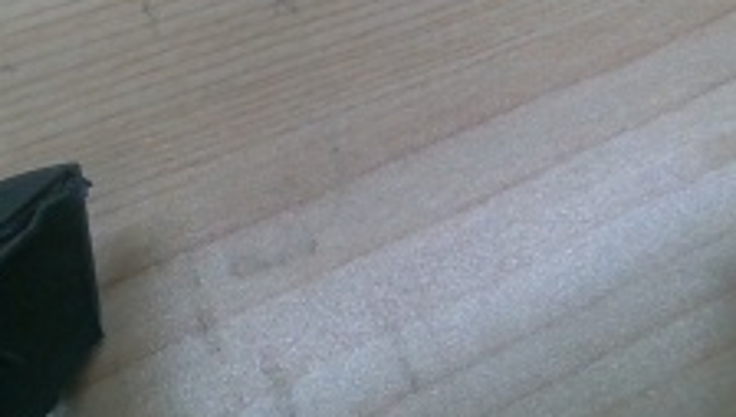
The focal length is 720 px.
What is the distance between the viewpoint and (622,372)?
9.6cm

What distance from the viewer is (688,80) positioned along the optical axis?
11.2 centimetres

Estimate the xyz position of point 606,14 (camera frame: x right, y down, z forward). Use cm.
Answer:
(4.0, -3.2, 11.7)

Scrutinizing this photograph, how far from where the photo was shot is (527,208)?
0.104 m

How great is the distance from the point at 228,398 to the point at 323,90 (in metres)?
0.048

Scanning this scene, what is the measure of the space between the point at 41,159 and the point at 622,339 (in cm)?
8.8

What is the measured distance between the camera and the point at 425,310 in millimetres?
99

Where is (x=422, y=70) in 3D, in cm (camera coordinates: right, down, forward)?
(0.9, -2.2, 11.3)

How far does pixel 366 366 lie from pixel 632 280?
0.039 meters

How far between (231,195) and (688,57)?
7.6cm

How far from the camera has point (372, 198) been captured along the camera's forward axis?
10.5cm

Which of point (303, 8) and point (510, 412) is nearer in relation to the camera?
point (510, 412)

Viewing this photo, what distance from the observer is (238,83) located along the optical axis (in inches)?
4.41

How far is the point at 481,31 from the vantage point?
11.6 centimetres

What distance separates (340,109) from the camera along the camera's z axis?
110mm

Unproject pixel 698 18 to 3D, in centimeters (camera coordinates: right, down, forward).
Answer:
(5.5, -3.2, 11.7)

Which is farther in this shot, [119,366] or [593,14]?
[593,14]

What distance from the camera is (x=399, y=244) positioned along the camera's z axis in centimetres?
10.2

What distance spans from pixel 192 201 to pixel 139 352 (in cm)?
2.2

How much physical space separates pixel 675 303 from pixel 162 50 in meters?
0.086
